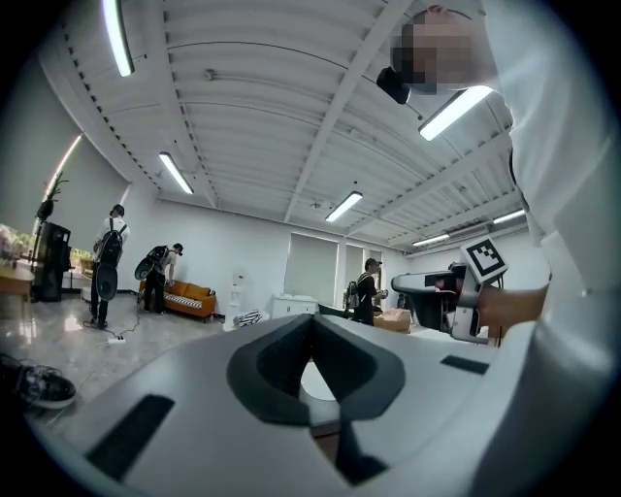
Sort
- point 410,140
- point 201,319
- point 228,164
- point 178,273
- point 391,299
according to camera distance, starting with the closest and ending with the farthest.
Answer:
point 410,140 → point 228,164 → point 201,319 → point 178,273 → point 391,299

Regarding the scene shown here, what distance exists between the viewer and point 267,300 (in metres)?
3.440

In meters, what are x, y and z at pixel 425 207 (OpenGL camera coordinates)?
(2.484, 0.842, -2.643)

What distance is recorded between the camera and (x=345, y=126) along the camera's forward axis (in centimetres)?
141.4

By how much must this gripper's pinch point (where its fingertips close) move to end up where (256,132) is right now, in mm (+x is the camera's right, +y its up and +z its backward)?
(-704, 1534, -1458)

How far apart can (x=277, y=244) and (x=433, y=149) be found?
3.725 m

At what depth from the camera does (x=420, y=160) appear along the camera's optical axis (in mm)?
1623

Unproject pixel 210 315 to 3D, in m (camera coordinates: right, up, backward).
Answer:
(-2.231, -1.558, -2.726)

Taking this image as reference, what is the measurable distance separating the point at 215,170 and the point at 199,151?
48.4cm

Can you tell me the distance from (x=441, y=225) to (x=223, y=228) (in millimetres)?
5595

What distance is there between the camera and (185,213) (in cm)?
313.8

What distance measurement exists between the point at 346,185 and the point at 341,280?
2721mm

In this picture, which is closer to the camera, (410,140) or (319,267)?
(410,140)

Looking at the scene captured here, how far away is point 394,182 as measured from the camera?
216.8 cm

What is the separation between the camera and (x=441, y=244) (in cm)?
379.6

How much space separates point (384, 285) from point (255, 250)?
4154 mm

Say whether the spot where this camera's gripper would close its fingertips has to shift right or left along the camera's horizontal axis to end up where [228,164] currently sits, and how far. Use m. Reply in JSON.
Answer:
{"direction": "left", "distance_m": 1.409}

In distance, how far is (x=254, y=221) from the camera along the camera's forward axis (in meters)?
3.760

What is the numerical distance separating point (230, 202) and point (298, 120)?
276.3 centimetres

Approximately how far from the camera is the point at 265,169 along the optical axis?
2.261 meters

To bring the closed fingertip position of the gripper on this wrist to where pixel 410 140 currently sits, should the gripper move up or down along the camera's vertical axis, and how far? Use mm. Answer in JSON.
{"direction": "up", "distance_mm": 1369}

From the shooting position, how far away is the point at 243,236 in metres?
3.578

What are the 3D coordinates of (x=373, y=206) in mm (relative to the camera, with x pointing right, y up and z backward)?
(1357, 865, -2976)

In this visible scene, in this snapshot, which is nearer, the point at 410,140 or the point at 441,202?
the point at 410,140

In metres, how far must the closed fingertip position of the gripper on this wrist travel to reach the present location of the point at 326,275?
4.165

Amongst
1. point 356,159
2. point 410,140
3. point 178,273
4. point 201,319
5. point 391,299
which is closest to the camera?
point 410,140

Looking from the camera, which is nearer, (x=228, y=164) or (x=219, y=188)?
(x=228, y=164)
